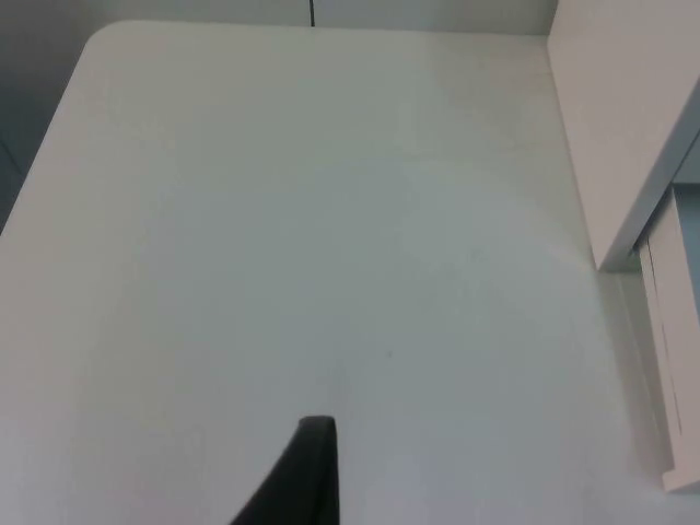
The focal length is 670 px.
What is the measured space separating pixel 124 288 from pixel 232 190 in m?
0.12

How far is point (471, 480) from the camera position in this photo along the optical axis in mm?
408

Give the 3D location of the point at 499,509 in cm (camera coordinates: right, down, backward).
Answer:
(8.5, 13.8, -39.8)

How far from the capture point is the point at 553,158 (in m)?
0.56

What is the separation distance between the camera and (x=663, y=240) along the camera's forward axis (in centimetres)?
43.6

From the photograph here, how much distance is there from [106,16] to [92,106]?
12.8 cm

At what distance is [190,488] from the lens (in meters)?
0.41

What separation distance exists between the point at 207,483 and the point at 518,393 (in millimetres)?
205

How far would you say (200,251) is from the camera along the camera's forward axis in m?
0.51

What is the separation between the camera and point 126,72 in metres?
0.63

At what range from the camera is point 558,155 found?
1.853 feet

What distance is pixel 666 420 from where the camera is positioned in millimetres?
431

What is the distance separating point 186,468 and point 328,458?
0.34 m

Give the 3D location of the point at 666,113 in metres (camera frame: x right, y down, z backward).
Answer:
(0.176, -0.091, -0.382)

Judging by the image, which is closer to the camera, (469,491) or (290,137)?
(469,491)

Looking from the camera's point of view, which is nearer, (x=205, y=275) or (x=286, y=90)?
(x=205, y=275)

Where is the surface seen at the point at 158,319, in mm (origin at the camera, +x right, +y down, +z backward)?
(-138, 32, -475)

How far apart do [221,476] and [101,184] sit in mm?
271

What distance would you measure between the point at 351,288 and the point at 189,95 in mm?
258

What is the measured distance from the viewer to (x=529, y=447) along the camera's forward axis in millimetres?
420

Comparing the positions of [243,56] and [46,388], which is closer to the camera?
[46,388]

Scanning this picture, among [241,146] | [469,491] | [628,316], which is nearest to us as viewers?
[469,491]

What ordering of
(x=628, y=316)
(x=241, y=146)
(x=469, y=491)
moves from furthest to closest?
(x=241, y=146), (x=628, y=316), (x=469, y=491)
